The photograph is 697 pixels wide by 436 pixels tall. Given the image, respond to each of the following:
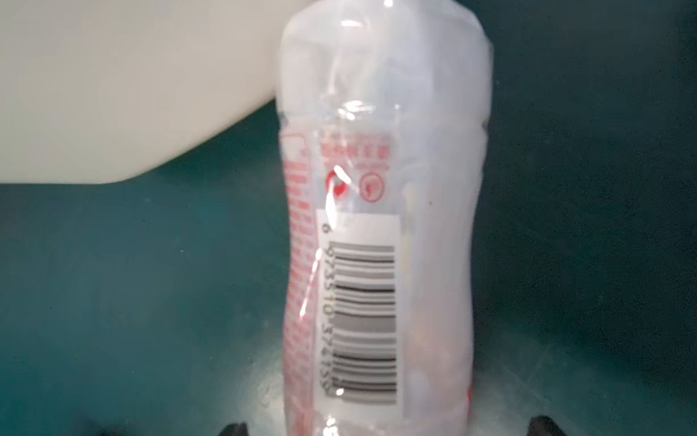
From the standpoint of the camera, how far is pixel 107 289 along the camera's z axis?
0.202m

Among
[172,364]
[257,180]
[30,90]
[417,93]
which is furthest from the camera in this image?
[172,364]

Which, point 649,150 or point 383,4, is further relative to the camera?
point 649,150

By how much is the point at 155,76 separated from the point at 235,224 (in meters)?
0.072

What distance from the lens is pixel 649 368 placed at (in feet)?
0.349

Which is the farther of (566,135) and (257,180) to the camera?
(257,180)

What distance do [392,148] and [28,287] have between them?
253mm

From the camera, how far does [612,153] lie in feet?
0.365

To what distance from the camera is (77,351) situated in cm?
21.2

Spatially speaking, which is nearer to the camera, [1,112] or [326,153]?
[326,153]

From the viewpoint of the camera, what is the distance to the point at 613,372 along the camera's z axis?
0.362 ft

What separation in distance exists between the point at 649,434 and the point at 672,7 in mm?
118

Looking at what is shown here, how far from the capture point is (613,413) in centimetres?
11.0

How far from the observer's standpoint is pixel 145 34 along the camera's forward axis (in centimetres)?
9.5

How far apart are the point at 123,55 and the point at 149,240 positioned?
11.1 cm

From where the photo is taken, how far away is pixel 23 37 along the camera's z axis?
0.274 feet

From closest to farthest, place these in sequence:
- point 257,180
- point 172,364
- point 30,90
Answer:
point 30,90 → point 257,180 → point 172,364

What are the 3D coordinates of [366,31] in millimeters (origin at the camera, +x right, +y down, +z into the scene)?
(4, -33, 74)

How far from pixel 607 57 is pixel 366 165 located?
9.3 centimetres

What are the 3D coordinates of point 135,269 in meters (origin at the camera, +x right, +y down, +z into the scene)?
(-0.104, 0.024, 0.194)

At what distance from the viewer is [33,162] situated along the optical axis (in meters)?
0.129

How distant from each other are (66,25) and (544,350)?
0.150m

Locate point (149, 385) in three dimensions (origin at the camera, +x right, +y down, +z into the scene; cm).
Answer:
(-9.6, 7.7, 19.1)
